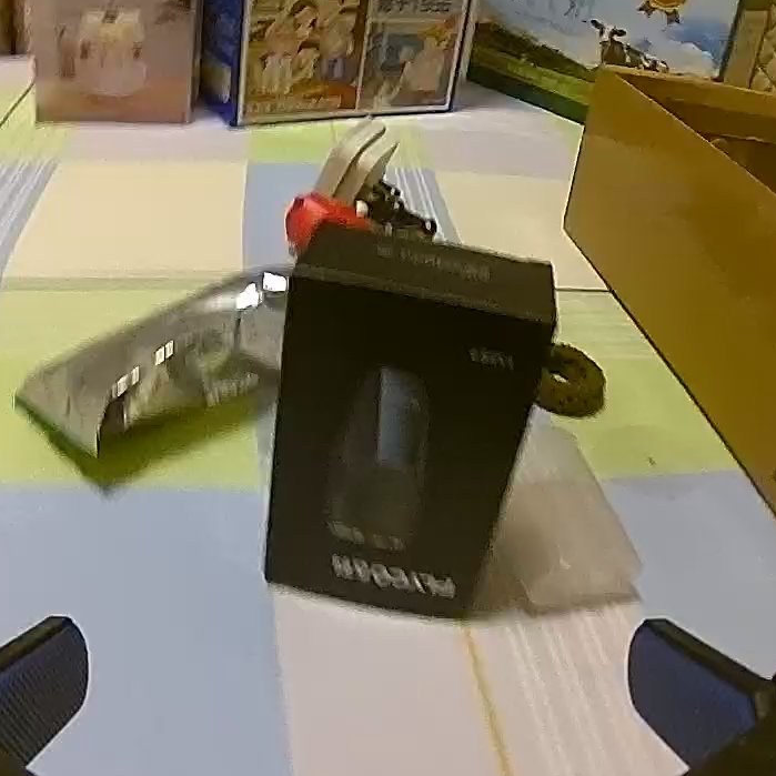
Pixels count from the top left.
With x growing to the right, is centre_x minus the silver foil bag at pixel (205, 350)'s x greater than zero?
Yes.
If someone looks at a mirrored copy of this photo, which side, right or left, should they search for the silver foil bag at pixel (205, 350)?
Right.
